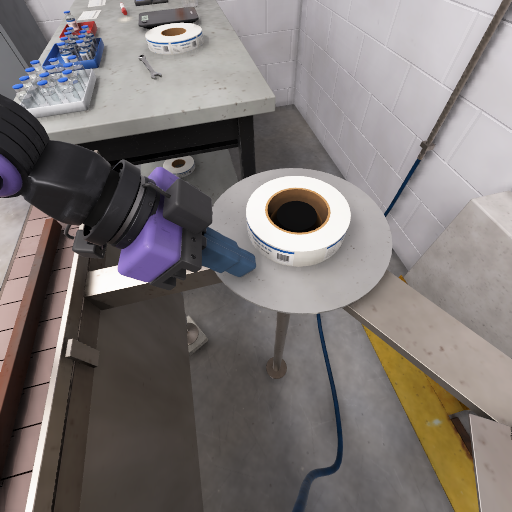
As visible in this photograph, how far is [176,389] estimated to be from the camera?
2.081 ft

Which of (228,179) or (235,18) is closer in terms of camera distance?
(228,179)

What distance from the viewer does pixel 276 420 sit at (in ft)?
3.316

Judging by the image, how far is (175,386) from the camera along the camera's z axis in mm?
632

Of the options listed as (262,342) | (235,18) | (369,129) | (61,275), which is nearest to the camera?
(61,275)

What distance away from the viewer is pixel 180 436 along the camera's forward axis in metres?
0.587

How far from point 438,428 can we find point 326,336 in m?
0.505

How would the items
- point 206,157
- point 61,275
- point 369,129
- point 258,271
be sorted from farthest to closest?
point 206,157 > point 369,129 > point 61,275 > point 258,271

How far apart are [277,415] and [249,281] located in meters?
0.936

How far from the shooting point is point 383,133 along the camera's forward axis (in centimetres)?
131.4

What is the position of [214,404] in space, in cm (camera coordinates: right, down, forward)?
(-16.9, 60.3, 105.0)

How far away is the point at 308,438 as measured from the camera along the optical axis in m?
0.975

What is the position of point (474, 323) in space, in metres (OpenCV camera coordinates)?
(0.744, 0.230, 0.880)

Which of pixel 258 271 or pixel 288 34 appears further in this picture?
pixel 288 34

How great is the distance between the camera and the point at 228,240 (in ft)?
0.910

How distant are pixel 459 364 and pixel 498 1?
1073mm

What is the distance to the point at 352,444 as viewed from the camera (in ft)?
3.148

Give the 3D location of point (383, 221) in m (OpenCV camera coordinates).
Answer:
(0.173, -0.047, 0.351)

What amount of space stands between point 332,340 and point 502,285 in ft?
2.084

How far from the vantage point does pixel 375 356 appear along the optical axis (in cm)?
113.0

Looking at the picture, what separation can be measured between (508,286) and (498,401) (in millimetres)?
714

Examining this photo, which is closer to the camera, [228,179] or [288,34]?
[228,179]

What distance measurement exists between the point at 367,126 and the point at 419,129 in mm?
386
